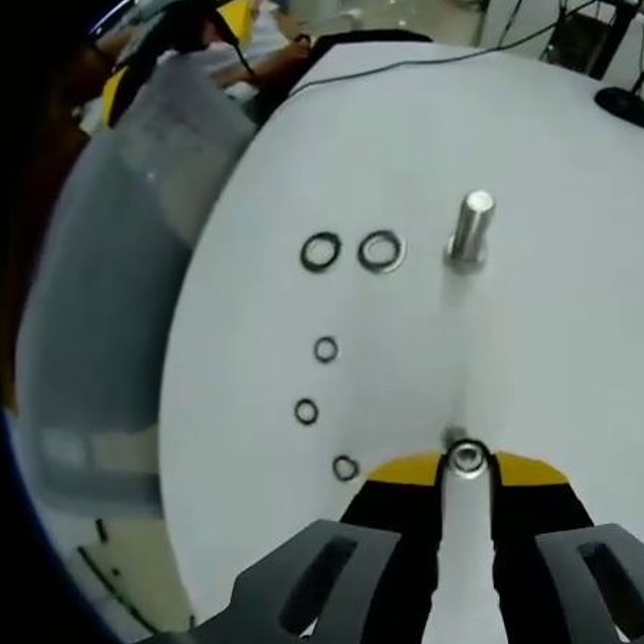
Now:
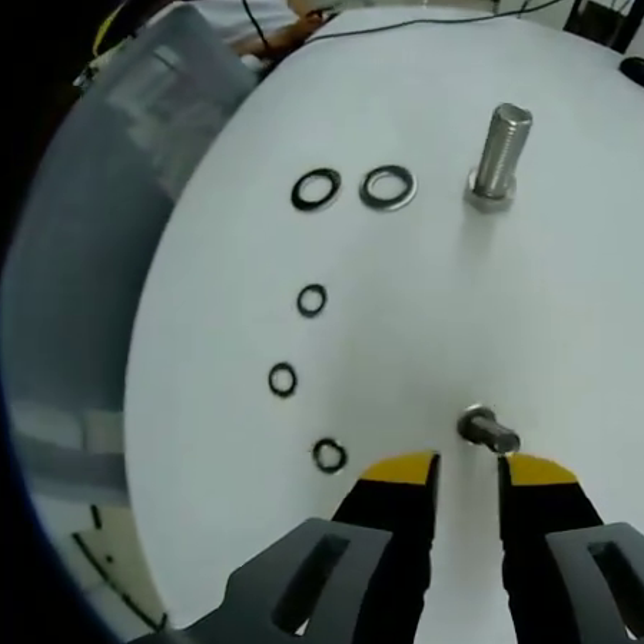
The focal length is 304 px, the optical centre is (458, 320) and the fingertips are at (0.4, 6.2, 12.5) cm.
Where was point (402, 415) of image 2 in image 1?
[402, 436]
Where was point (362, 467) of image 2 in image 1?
[370, 469]
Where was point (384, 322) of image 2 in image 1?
[383, 367]
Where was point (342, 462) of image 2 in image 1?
[355, 473]
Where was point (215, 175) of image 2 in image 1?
[226, 231]
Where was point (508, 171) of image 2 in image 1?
[480, 240]
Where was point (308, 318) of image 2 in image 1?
[323, 364]
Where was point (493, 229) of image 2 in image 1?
[471, 287]
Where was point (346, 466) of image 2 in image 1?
[358, 476]
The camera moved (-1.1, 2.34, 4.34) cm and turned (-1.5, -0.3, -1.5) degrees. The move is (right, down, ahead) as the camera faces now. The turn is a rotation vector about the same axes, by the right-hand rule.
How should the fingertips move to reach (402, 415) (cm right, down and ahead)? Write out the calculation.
Same point in image 1: (402, 436)
Lens distortion: too large to triangulate
Estimated depth: about 14.1 cm
Right of the camera: about -2.7 cm
Down from the camera: about 4.6 cm
From the fingertips = (right, down, depth) - fingertips = (-2.7, 4.6, 14.1) - (0.4, 6.2, 12.5) = (-3.1, -1.6, 1.6) cm
Between the fingers? no
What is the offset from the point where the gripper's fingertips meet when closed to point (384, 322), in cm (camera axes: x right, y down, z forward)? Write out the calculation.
Same point in image 1: (383, 367)
Lens distortion: small
With the camera's turn undone = (383, 367) rotated by (1.5, 0.3, 1.5) degrees = (384, 357)
Shift in y = 357 - 322 = 35 px
Pixels from centre = 357 - 320 = 37 px
Depth = (focal length * move down - pixels from centre * move ahead) / shift = (304 * 2.34 - 37 * 4.34) / 35 = (711.36 - 160.58) / 35 = 550.78 / 35 = 15.7 cm
Right of the camera = (x - centre x) * depth / focal length = (384 - 458) * 15.7 / 304 = -3.8 cm
Down from the camera = (y - centre y) * depth / focal length = (322 - 320) * 15.7 / 304 = 0.1 cm
From the fingertips = (right, down, depth) - fingertips = (-3.8, 0.1, 15.7) - (0.4, 6.2, 12.5) = (-4.2, -6.1, 3.2) cm
Between the fingers? no
